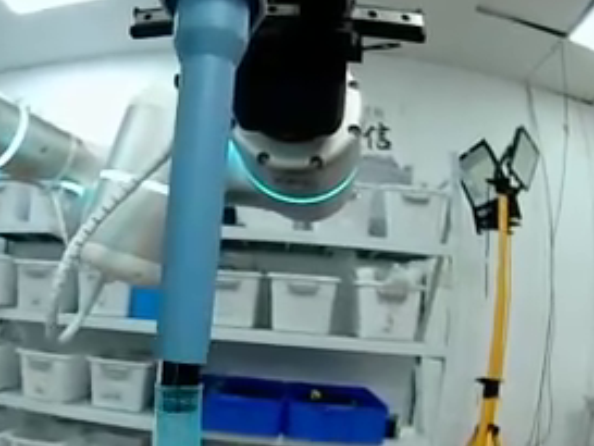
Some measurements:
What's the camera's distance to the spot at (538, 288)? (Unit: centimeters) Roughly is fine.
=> That's 241 centimeters.
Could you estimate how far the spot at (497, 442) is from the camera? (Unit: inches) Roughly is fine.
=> That's 72 inches.
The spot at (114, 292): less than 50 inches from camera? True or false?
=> False
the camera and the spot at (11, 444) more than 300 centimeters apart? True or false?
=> False
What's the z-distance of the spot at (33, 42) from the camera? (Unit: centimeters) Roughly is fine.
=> Its depth is about 244 centimeters.
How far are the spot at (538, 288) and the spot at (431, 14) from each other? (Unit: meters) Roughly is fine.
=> Around 1.58 meters.
